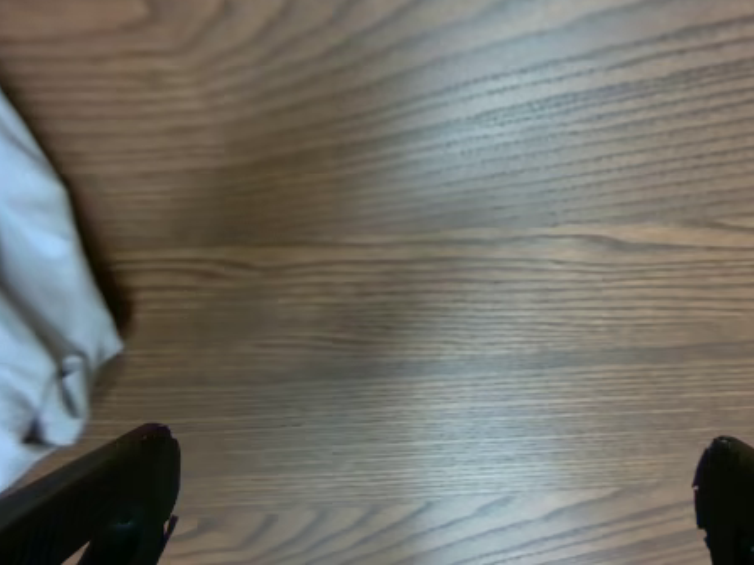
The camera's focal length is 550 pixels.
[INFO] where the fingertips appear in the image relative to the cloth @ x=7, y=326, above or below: below
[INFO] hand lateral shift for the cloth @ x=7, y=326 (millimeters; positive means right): -180
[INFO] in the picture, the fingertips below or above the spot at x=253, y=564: above
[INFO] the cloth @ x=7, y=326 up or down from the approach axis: down
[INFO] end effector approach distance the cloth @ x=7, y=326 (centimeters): 11.9
